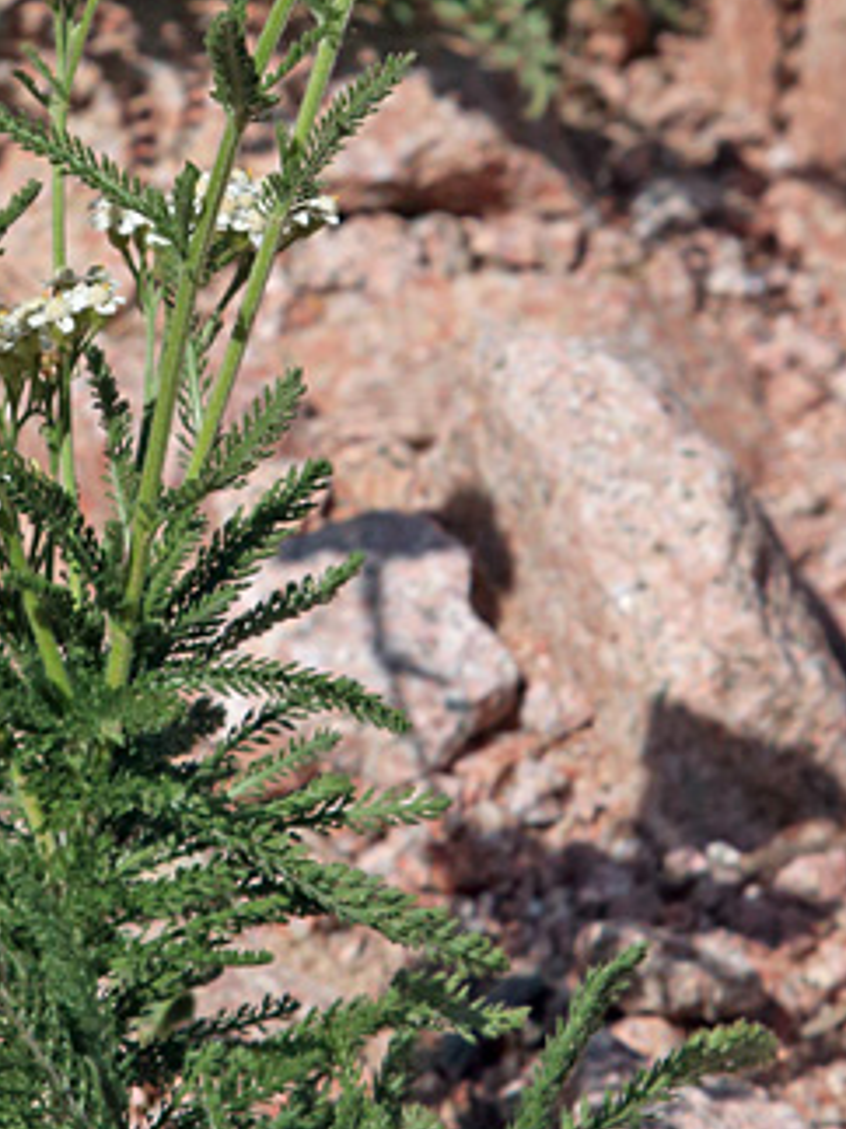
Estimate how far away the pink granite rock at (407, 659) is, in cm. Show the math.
Edges: (334, 522), (439, 768)
True span ≈ 29.1 cm
Apparent span = √((439 − 334)² + (768 − 522)²) = 267 px
Focal length ≈ 3080 px
Depth = focal length × true span / apparent span = 3080 × 29.1 / 267 = 335.7 cm
